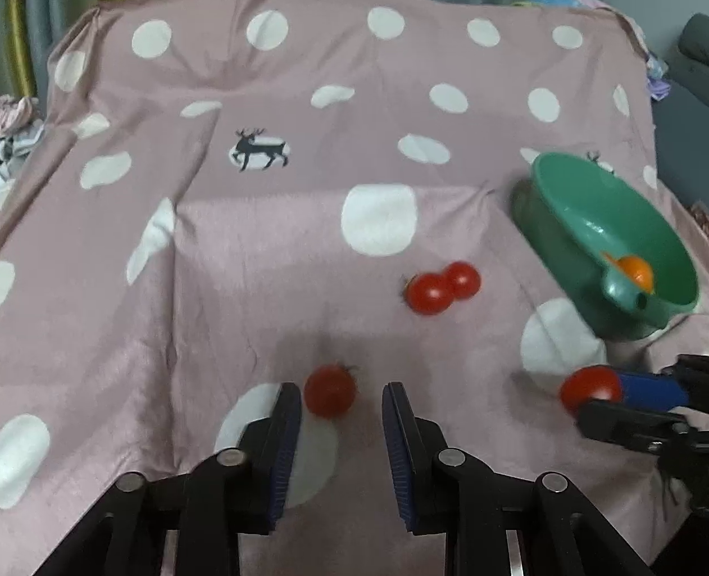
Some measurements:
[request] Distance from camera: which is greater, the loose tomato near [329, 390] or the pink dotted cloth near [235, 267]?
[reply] pink dotted cloth
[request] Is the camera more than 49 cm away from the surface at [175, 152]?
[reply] nope
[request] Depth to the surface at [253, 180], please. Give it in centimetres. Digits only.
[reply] 31.2
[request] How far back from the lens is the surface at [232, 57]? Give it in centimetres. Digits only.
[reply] 42.9
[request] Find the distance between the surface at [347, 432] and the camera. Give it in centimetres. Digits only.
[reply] 17.8
